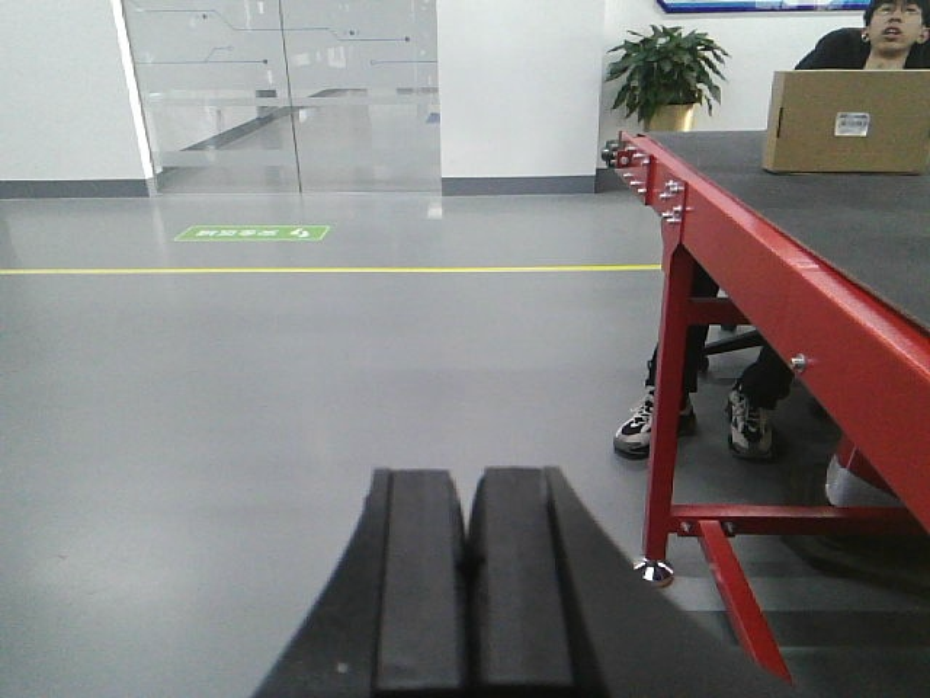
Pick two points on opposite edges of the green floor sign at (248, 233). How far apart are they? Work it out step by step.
Physical span ≈ 72.7 cm
Endpoints: (180, 233), (326, 233)
Span in pixels = 326 - 180 = 146 px
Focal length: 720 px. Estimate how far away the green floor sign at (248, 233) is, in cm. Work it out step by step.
Distance = focal length · physical span / span in pixels = 720 · 72.7 / 146 = 358.5 cm
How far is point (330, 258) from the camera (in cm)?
317.2
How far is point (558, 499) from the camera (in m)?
0.106
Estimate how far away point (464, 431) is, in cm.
184.5
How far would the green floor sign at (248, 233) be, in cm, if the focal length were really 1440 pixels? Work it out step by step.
Distance = focal length · physical span / span in pixels = 1440 · 72.7 / 146 = 717.0 cm
